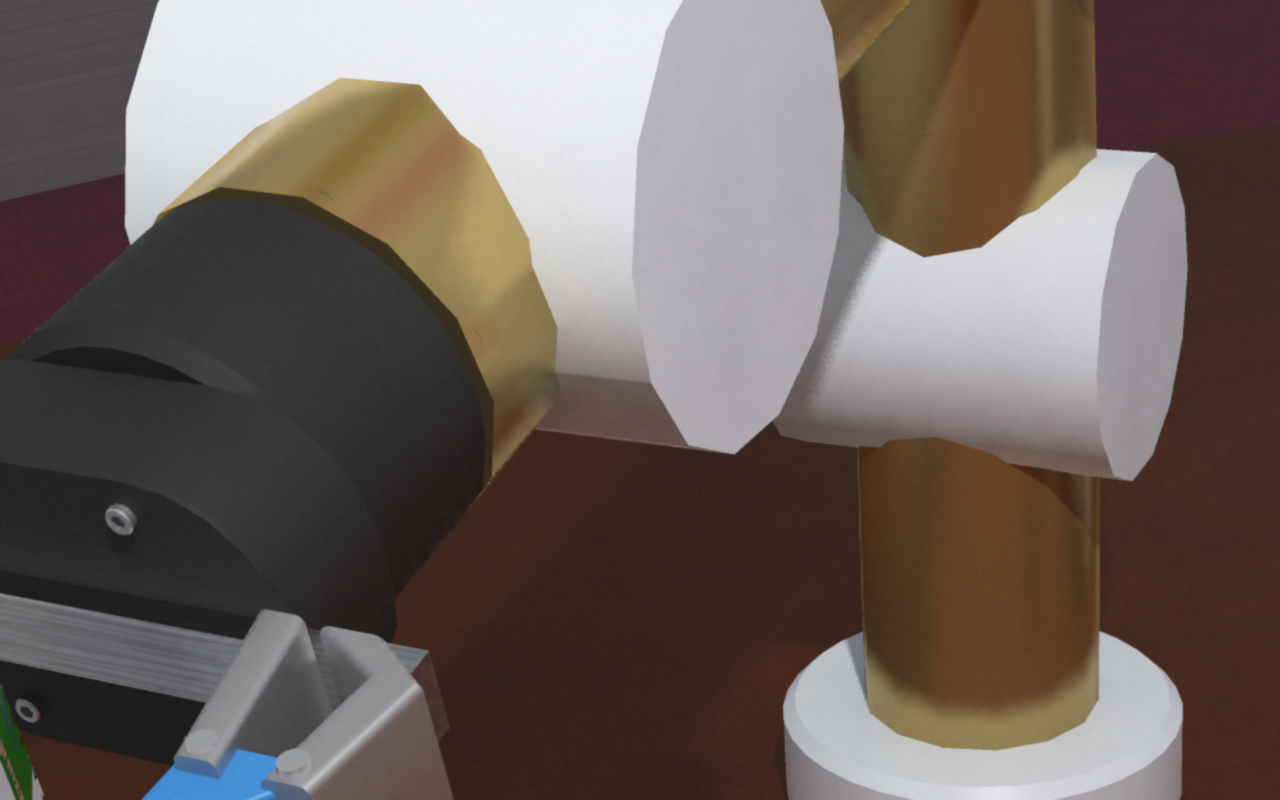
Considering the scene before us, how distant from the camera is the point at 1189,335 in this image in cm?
124.6

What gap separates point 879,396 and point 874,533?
5.7cm

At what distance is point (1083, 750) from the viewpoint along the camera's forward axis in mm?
817

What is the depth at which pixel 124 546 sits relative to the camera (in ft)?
1.310

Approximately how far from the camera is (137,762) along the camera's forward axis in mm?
920

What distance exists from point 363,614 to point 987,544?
16.28 inches

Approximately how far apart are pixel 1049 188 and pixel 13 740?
0.441m

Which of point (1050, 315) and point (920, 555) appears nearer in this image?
point (1050, 315)

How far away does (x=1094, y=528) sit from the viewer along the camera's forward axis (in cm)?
82.0

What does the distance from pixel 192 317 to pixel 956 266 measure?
381mm

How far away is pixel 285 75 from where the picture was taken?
0.481 metres

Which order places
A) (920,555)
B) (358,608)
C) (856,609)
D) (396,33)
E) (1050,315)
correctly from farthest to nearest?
(856,609)
(920,555)
(1050,315)
(396,33)
(358,608)

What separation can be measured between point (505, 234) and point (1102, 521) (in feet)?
2.103

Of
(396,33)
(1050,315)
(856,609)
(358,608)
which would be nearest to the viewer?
(358,608)

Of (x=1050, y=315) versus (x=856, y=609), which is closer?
(x=1050, y=315)

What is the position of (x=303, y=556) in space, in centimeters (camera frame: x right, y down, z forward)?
(-5.0, 2.3, 39.5)

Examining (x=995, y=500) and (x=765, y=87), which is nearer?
(x=765, y=87)

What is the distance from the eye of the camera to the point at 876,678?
83.9 cm

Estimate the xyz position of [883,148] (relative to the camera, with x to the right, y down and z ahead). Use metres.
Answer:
(0.070, -0.072, 0.760)

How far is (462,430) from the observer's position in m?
0.441

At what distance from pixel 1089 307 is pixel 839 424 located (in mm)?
93

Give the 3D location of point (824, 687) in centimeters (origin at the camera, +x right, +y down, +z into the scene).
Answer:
(6.0, 9.4, 86.6)

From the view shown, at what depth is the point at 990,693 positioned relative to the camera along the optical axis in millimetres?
814
